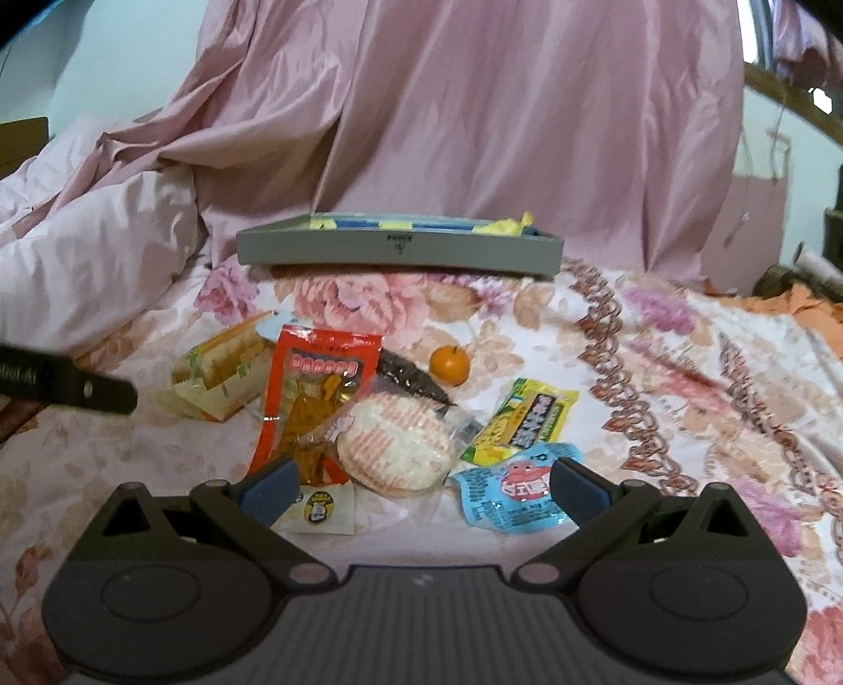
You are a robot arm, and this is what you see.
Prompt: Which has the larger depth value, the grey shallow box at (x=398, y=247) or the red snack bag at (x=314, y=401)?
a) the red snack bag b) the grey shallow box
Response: b) the grey shallow box

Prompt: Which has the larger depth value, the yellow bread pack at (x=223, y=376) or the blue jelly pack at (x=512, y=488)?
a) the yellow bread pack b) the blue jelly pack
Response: a) the yellow bread pack

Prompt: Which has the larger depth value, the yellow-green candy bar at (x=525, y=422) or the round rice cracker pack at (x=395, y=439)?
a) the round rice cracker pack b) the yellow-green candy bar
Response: b) the yellow-green candy bar

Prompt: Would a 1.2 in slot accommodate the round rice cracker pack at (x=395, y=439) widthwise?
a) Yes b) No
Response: b) No

